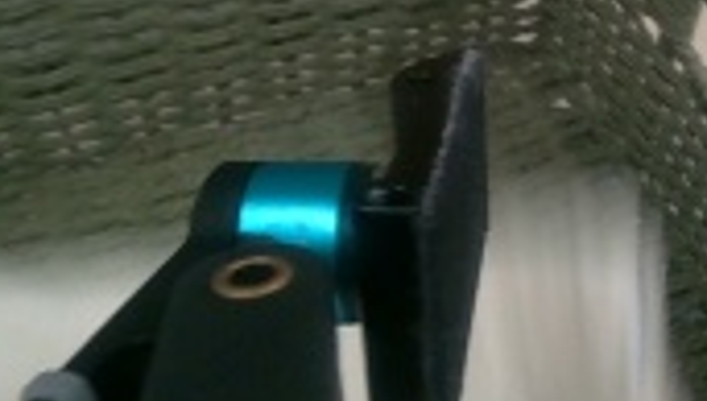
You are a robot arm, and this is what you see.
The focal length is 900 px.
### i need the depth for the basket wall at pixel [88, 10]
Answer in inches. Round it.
Roughly 12 in from the viewpoint.

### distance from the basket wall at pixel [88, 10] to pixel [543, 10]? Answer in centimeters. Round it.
About 16 cm apart.

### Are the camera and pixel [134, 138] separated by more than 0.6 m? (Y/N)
N

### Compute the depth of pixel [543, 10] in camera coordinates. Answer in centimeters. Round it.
Pixel [543, 10] sits about 35 cm away.

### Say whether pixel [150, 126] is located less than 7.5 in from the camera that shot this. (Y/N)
N

